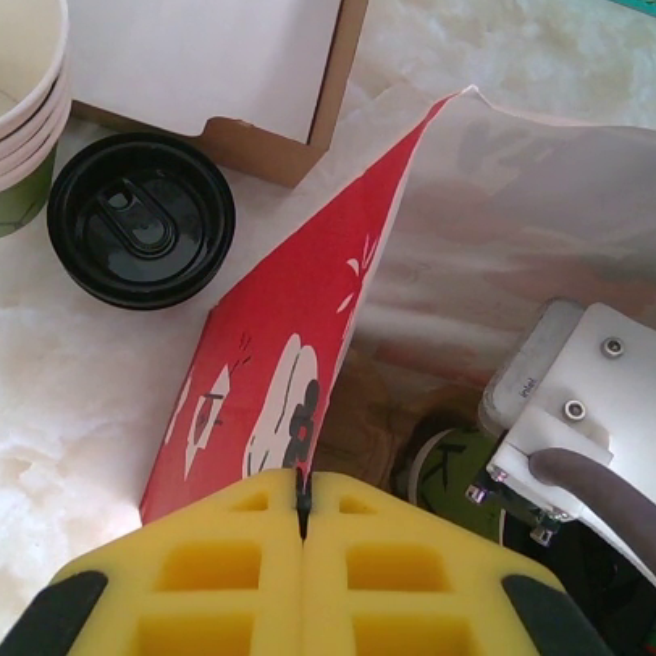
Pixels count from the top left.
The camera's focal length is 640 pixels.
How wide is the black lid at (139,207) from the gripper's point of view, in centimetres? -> roughly 9 cm
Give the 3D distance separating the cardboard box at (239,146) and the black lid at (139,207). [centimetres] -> The distance is about 6 cm.
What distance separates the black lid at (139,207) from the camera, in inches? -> About 13 in.
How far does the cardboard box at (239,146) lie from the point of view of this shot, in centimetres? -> Maybe 34 cm.
